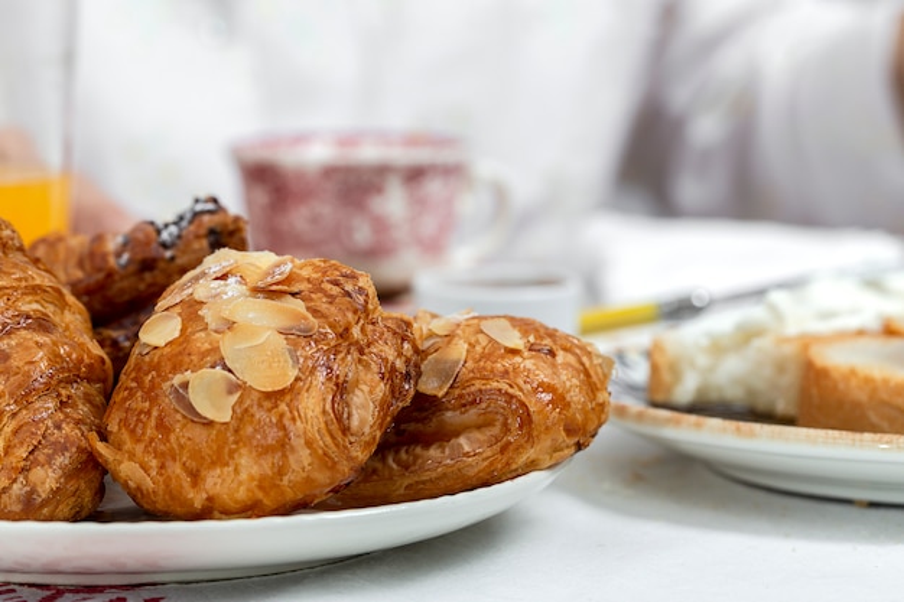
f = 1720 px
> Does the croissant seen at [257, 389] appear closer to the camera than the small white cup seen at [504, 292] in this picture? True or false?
True
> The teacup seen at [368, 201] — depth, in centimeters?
76.3
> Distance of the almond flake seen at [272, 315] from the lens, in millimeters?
400
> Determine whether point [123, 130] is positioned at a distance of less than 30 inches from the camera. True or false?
False
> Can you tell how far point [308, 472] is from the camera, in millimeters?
389
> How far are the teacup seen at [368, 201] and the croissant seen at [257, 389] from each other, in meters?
0.379
